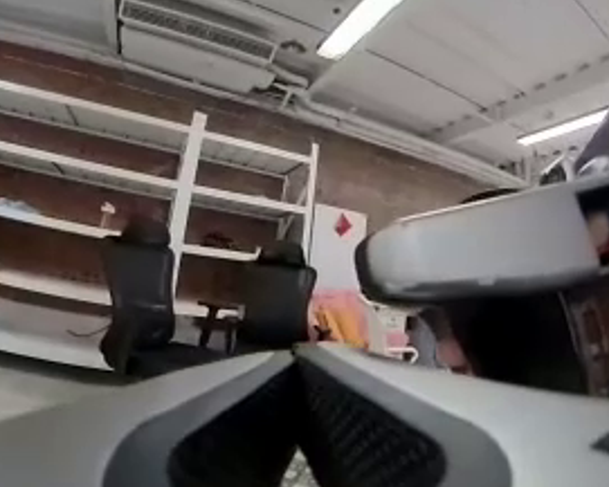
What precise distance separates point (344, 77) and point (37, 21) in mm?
2725

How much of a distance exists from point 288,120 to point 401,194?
4.391 ft

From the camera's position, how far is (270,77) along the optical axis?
2.35m

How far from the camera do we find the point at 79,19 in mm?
1933

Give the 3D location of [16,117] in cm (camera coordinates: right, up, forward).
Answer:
(-203.4, 82.8, 177.9)

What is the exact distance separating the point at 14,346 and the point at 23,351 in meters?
0.06

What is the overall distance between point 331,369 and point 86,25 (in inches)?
123.65

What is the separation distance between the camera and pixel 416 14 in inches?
72.79

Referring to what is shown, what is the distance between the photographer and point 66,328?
193.8 cm

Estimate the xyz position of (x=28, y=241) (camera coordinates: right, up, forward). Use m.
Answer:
(-1.829, -0.048, 1.839)

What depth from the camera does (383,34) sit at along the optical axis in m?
2.10

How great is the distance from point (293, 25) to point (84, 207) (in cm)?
192.2

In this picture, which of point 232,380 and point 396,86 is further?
point 396,86

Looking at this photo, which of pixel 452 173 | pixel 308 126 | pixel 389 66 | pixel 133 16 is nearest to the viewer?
pixel 133 16

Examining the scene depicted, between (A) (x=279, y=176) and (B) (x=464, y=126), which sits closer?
(A) (x=279, y=176)

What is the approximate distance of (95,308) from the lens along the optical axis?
2.09 metres

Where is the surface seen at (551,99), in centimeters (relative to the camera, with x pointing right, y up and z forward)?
(210.7, 111.8, 235.3)

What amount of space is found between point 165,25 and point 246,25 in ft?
1.86

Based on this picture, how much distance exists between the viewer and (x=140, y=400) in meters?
0.07

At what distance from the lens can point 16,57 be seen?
5.971 ft

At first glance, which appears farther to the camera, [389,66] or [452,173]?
[452,173]

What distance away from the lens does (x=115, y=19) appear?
183.4 cm

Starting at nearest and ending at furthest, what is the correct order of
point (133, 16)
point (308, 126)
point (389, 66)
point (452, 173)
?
point (133, 16) → point (389, 66) → point (308, 126) → point (452, 173)
